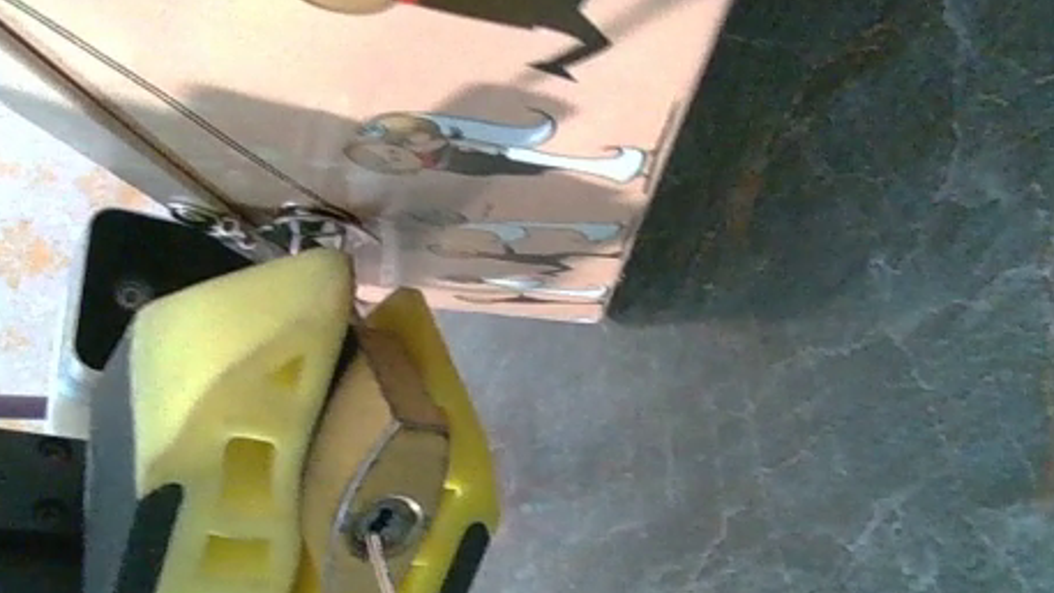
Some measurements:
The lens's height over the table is 109 millimetres.
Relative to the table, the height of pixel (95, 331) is 135 millimetres.
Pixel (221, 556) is 105 millimetres above the table.
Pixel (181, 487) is 111 millimetres above the table.
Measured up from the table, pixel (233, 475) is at 105 millimetres.
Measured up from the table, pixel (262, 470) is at 101 millimetres.
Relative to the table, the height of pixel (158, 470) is 115 millimetres.
